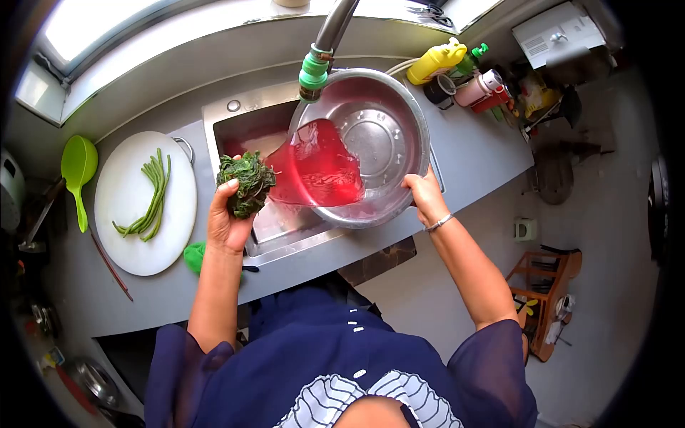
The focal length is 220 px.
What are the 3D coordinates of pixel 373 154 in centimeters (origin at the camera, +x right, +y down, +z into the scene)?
(9.8, -13.7, 51.7)

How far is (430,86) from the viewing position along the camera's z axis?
2.054ft

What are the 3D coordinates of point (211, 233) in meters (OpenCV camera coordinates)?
(-0.184, 0.035, 0.297)

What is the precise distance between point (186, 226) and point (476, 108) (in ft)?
3.675

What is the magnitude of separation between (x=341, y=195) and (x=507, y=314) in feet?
1.465

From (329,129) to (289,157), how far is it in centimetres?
12.9

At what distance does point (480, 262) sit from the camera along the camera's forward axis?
280 mm

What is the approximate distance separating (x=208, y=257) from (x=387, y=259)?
4.423 ft

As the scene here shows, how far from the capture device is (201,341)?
0.255 metres

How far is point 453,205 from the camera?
2.235 feet

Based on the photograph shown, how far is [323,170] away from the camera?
21.44 inches

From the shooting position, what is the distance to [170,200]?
425 mm

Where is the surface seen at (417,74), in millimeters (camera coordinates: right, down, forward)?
(281, -453, 593)

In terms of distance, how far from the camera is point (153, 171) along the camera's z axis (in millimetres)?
403

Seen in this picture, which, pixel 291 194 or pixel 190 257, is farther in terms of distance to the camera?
pixel 291 194

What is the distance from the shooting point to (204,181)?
46.5 cm

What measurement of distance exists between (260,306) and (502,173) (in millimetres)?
1055

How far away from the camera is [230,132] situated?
570 millimetres

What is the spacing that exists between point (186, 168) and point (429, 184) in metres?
0.532
